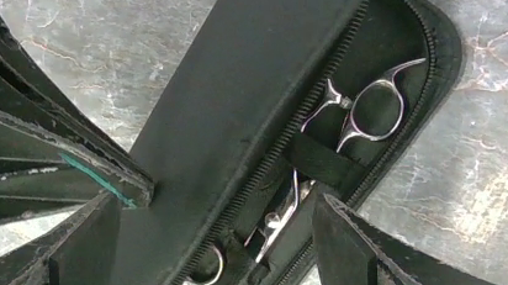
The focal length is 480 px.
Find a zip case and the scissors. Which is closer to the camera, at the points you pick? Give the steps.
Zip case: pixel (318, 64), depth ≈ 16.6 cm
Scissors: pixel (201, 283), depth ≈ 24.7 cm
Compare the depths: 16.6 < 24.7
Closer: zip case
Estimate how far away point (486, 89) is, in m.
0.196
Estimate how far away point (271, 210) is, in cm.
23.5
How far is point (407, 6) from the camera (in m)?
0.196
